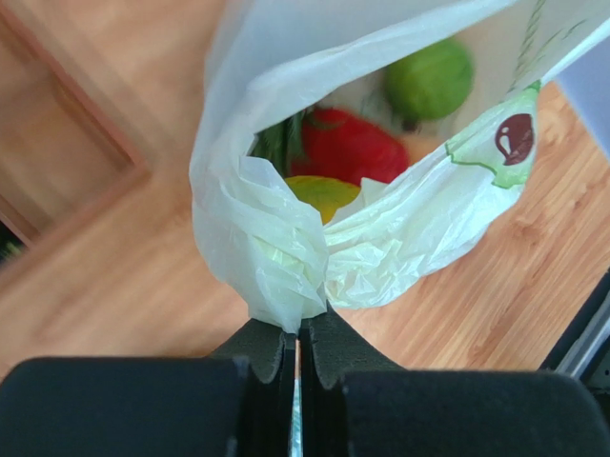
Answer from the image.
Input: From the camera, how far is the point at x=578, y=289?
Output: The point at x=578, y=289 sits about 0.459 metres away.
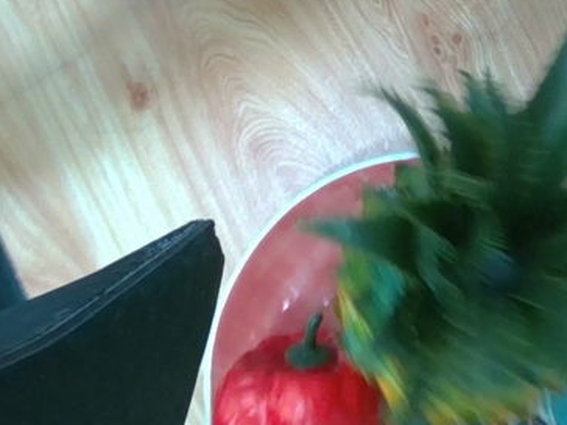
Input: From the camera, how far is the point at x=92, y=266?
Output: The point at x=92, y=266 sits about 0.398 metres away.
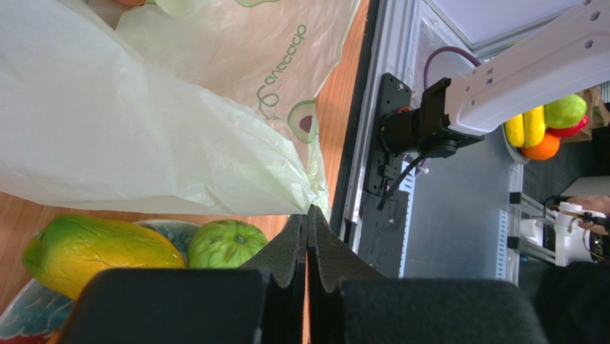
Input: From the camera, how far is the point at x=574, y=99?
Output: The point at x=574, y=99 sits about 0.628 metres away.
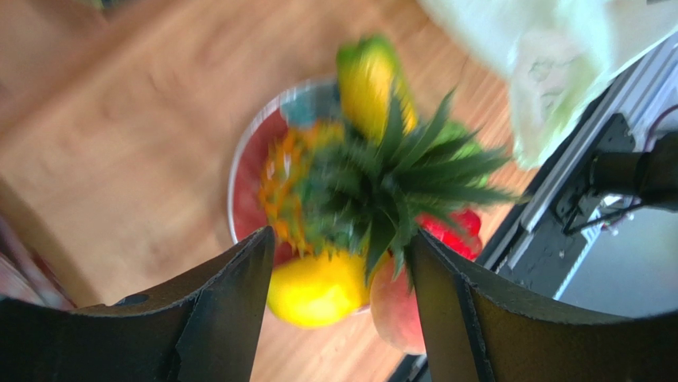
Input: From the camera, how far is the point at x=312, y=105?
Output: The point at x=312, y=105 sits about 0.298 metres away.
